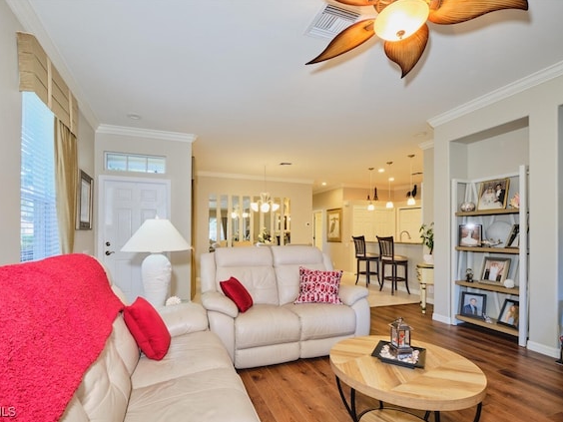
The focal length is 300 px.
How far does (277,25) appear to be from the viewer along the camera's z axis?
214 cm

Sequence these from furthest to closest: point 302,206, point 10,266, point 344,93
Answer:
point 302,206 > point 344,93 > point 10,266

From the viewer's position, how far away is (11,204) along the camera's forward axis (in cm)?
179

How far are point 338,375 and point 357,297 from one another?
135cm

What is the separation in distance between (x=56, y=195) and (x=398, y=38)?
2.84 meters

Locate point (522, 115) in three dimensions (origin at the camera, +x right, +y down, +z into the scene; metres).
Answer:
(2.39, -0.95, 3.11)

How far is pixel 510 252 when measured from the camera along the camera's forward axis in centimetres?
325

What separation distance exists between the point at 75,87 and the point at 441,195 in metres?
4.39

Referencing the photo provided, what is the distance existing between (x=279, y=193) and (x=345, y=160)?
2.47 m

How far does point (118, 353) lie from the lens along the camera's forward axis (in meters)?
1.48

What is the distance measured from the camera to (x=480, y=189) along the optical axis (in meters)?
3.80

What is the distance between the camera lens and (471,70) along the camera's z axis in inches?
111

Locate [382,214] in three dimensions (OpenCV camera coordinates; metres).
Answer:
(2.99, 0.12, 9.06)

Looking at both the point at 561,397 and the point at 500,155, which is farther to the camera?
the point at 500,155

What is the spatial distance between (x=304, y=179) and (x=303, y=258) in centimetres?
497

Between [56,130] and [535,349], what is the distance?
4.79m

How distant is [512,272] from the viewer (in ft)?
11.5

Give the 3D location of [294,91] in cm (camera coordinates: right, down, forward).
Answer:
(13, -126, 315)

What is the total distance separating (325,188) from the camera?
9.57 m

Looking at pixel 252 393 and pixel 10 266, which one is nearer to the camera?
pixel 10 266

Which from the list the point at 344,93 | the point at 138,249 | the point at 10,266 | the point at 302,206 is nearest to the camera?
the point at 10,266

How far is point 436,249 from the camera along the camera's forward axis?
4017 millimetres

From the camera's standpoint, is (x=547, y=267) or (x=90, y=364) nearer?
(x=90, y=364)
